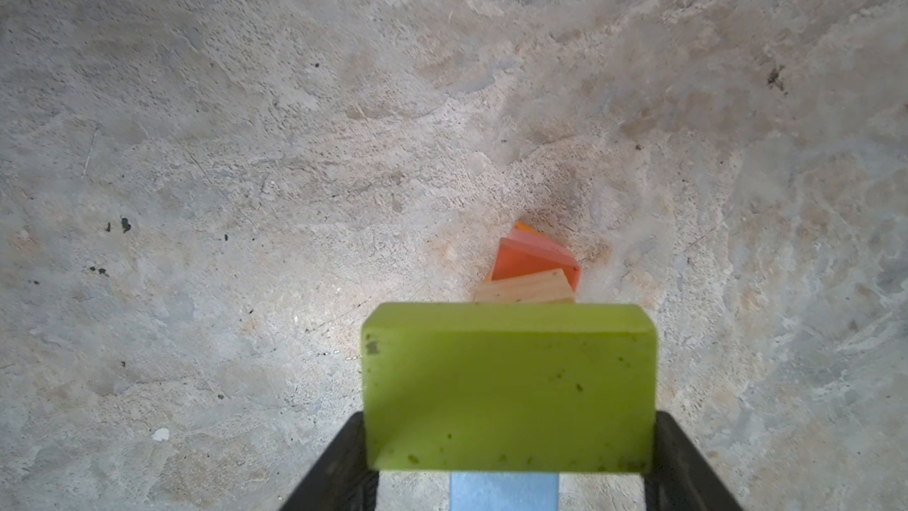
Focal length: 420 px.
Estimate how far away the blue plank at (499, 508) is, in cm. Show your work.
Physical span ≈ 2.8 cm
Edge pixels: (450, 508), (557, 508)
Span in pixels = 557 - 450 = 107 px
Depth = focal length * physical span / span in pixels = 420 * 2.8 / 107 = 11.0 cm
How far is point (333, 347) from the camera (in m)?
0.216
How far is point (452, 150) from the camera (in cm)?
20.6
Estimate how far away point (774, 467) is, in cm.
22.3
